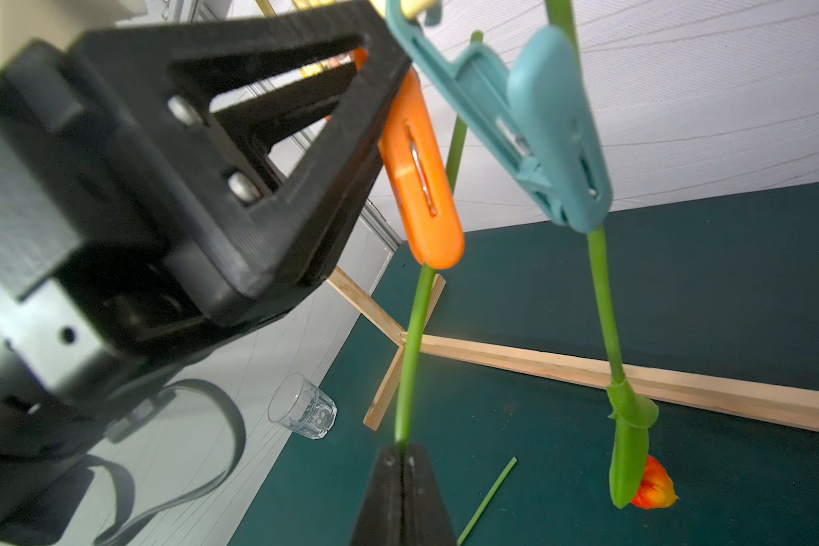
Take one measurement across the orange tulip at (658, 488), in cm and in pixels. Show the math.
True size ≈ 3.3 cm
Endpoints: (651, 509), (665, 469)
Size in pixels = √((665 − 651)² + (509 − 469)²) = 42 px
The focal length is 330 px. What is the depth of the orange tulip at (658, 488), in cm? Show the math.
Depth = focal length × true size / size in pixels = 330 × 3.3 / 42 = 25.9 cm
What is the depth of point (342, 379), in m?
0.633
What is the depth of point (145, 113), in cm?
7.0
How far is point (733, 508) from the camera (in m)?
0.241
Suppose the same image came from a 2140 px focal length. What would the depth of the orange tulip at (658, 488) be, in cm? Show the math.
Depth = focal length × true size / size in pixels = 2140 × 3.3 / 42 = 168.1 cm
